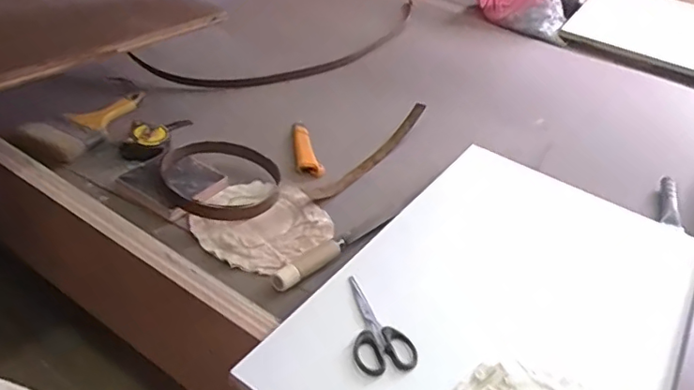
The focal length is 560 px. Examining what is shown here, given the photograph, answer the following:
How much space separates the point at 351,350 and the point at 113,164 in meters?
0.494

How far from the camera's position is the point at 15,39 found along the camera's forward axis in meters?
0.806

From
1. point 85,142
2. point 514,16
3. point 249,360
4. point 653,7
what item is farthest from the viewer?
point 653,7

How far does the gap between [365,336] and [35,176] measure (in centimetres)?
50.5

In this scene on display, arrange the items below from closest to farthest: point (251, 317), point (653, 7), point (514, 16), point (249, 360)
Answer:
point (249, 360) → point (251, 317) → point (514, 16) → point (653, 7)

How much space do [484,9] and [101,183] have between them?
4.130 feet

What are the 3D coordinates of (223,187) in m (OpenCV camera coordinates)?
(-0.183, -0.011, 0.825)

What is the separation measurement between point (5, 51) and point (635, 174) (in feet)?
3.468

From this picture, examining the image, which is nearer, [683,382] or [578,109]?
[683,382]

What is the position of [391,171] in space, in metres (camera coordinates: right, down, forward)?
(0.074, -0.040, 0.932)

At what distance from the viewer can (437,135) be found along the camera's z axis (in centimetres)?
100.8

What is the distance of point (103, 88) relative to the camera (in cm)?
103.3

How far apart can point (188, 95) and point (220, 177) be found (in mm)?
303

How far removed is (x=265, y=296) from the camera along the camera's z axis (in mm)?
687

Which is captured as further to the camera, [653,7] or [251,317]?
[653,7]

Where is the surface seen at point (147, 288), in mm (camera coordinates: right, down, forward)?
(-310, 145, 863)

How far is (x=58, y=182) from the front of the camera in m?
0.750

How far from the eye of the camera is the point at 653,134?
3.584ft

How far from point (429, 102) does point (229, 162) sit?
0.416 meters

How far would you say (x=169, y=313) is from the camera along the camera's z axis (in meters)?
0.877

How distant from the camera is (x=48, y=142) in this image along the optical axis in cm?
82.6

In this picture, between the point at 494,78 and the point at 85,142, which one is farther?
the point at 494,78

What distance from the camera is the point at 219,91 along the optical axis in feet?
3.583
